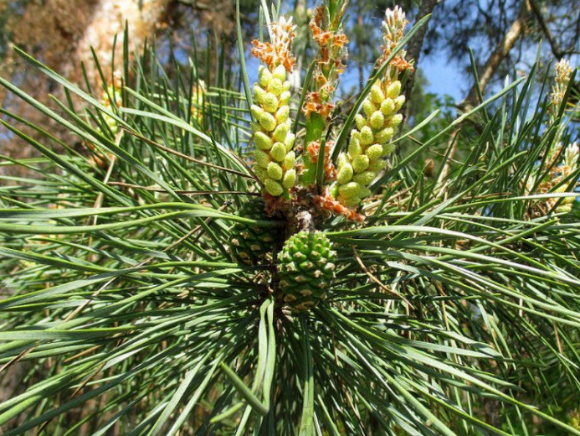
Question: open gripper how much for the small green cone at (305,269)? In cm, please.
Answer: ~2.0 cm

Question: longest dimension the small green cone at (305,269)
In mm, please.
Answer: ~28 mm

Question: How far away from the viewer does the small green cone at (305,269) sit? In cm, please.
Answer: ~24.3 cm

